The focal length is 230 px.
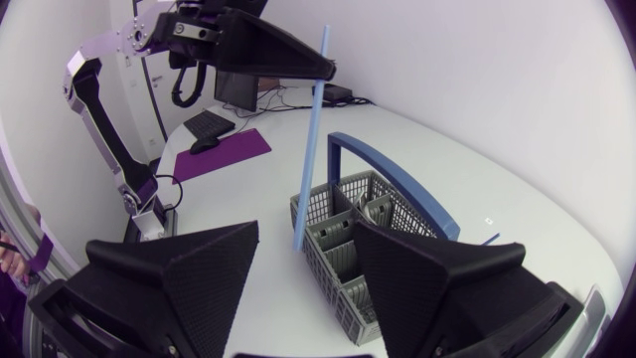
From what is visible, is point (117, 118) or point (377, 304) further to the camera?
point (117, 118)

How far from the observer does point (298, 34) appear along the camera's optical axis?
1475mm

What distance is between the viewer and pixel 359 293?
0.719 feet

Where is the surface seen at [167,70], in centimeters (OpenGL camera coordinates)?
(-163.6, 112.8, -206.6)

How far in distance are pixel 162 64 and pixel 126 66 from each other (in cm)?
50.4

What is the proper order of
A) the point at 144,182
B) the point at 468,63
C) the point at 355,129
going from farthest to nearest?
the point at 355,129 → the point at 468,63 → the point at 144,182

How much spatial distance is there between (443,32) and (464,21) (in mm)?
96

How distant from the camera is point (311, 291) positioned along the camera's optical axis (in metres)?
0.32

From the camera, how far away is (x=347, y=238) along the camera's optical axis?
31.8 cm

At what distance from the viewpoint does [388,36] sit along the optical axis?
783 mm

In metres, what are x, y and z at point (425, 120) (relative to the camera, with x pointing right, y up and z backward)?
(0.454, 0.182, -0.782)

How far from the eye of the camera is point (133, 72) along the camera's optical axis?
6.201ft

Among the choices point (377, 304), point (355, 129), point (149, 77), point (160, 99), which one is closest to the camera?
point (377, 304)

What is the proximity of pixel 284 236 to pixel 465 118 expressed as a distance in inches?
26.28

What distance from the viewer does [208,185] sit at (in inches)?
23.83

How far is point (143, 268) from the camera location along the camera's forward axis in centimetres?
4.0

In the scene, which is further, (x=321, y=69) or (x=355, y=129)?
(x=355, y=129)

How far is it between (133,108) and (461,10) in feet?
10.17

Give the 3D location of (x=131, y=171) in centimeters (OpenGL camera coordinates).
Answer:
(-34.5, -0.8, -34.1)

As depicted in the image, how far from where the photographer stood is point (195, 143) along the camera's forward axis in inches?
31.25

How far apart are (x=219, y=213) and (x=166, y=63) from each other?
246.6 cm

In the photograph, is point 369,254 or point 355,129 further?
point 355,129

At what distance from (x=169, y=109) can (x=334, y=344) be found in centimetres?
285.5
